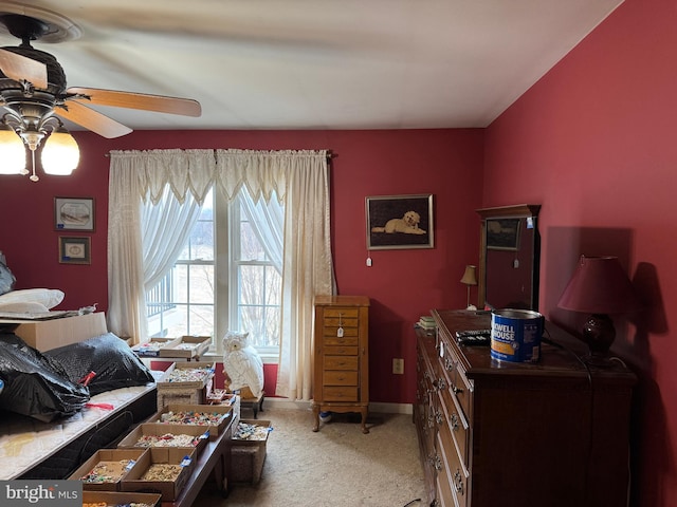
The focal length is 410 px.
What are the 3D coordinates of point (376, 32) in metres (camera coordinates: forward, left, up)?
(1.78, -0.16, 0.95)

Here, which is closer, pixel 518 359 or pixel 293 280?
pixel 518 359

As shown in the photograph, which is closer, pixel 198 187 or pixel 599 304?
pixel 599 304

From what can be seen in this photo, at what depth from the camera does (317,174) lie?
3.60m

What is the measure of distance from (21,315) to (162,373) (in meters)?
1.01

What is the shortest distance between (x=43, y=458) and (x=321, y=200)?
252cm

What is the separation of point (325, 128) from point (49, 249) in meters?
2.80

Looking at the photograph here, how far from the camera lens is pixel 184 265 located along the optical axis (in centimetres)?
390

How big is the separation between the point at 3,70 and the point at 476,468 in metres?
2.00

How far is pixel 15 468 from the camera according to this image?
6.15ft

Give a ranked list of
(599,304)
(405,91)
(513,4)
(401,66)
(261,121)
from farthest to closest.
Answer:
(261,121)
(405,91)
(401,66)
(513,4)
(599,304)

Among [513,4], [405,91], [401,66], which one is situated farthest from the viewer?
[405,91]

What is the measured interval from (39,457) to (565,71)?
3.12m

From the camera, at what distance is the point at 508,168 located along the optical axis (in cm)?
288

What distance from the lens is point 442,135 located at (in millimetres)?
3543

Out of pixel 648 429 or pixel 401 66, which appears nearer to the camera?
pixel 648 429

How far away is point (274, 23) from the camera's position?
1706mm

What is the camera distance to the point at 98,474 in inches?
78.7

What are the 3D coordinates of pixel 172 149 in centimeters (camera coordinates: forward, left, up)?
(370, 148, 93)

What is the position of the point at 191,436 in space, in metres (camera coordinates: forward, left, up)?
(2.37, 0.84, -1.05)

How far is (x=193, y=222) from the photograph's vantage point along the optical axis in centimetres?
377

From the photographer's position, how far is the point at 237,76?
7.68 ft

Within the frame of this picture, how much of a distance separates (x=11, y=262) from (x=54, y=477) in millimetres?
2667
